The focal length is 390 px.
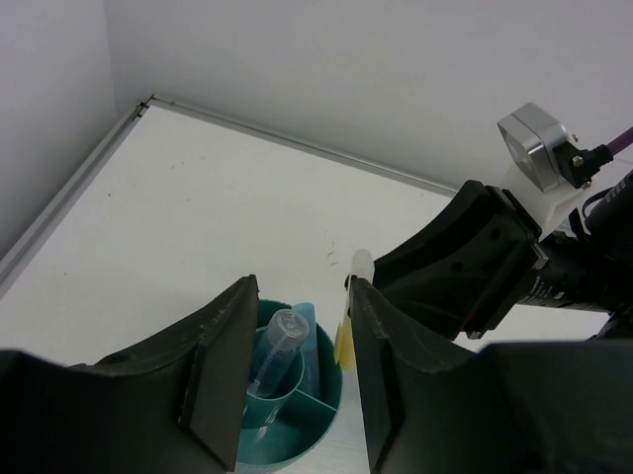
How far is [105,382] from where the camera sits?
0.046 metres

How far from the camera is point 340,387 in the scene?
0.349 m

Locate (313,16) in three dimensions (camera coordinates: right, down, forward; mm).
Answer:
(-11, -336, 583)

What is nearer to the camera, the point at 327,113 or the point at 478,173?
the point at 327,113

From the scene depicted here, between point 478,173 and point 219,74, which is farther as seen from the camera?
point 478,173

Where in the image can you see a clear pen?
[279, 341]

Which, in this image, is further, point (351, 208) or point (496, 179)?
point (496, 179)

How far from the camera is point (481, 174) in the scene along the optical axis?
0.764 metres

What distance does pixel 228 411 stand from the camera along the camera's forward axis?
4.15 inches

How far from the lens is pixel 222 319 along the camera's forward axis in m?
0.100

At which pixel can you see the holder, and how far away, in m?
(298,434), 0.380 m

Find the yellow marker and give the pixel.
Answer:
(345, 344)

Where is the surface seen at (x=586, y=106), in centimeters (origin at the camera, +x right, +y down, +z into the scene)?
(44.6, -22.1, 64.3)

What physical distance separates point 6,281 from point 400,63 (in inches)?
24.07

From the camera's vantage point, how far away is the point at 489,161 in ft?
2.431

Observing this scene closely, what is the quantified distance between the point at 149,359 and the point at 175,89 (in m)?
0.725

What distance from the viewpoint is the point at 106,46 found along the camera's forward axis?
25.05 inches

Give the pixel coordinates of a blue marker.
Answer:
[309,316]

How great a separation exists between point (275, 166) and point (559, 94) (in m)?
0.484

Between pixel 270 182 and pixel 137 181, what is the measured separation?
0.193 metres

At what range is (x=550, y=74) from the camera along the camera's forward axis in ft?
2.000
